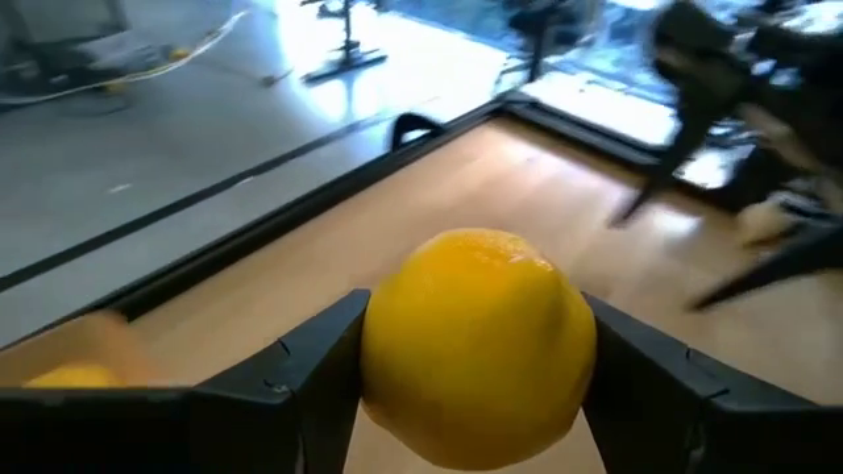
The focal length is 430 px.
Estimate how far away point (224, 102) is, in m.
2.46
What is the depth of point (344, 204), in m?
0.48
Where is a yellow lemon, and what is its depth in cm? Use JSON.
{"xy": [477, 345], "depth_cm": 7.5}
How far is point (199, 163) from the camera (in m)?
1.98
